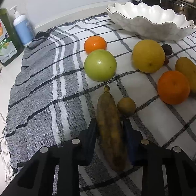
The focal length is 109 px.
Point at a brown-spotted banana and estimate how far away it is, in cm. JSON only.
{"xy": [110, 129], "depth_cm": 10.1}
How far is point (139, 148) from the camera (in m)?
0.072
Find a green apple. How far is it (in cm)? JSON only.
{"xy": [100, 65], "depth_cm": 14.2}
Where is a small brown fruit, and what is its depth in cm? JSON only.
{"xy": [126, 106], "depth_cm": 12.7}
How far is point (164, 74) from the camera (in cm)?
13.2
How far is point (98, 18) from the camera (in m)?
0.358
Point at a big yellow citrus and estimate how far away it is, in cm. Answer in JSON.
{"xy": [148, 55], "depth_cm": 14.1}
